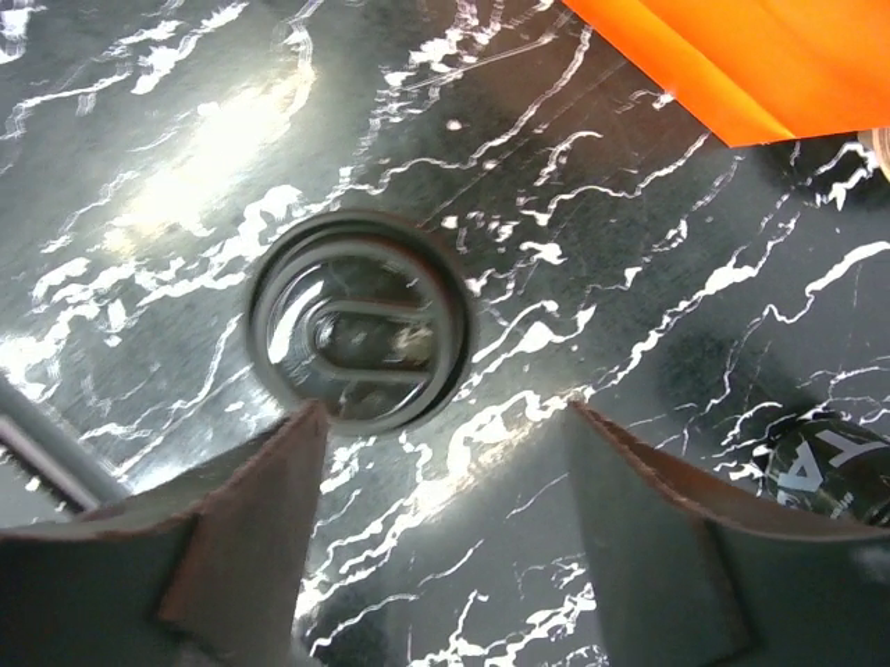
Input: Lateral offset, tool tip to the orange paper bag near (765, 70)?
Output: 11.7 centimeters to the right
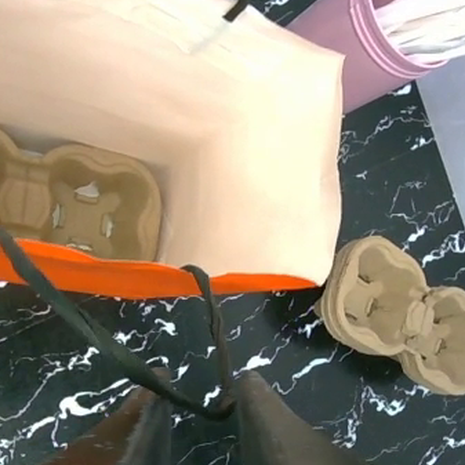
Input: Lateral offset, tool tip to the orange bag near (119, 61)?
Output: 4.5 centimeters to the left
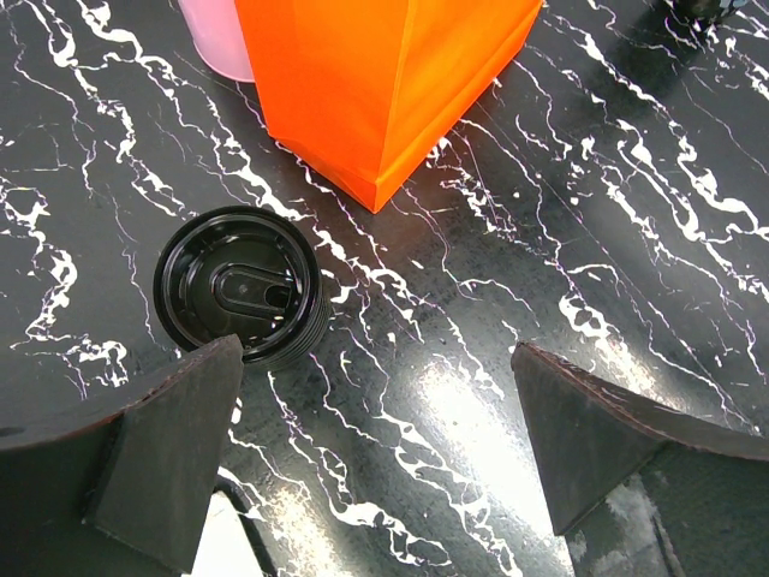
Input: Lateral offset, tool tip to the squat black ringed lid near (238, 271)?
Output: 8.5 centimeters to the left
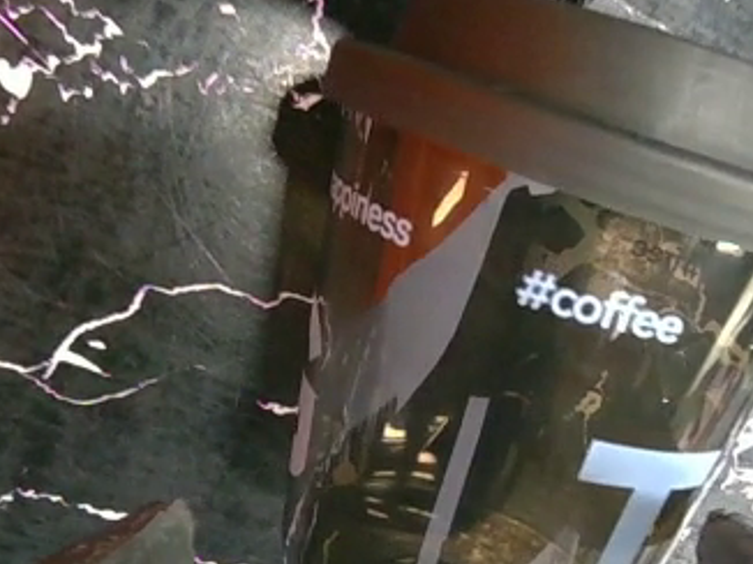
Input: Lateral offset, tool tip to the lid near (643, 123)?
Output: 2.4 centimeters to the right
